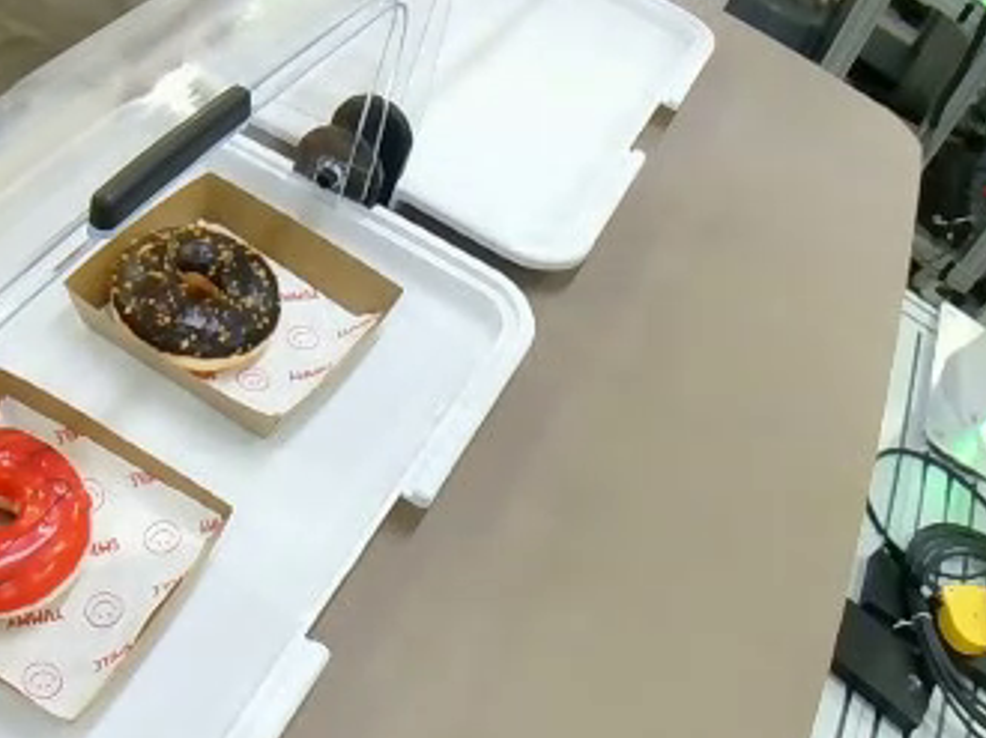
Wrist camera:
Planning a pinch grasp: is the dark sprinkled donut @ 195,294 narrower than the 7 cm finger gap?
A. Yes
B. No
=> B.
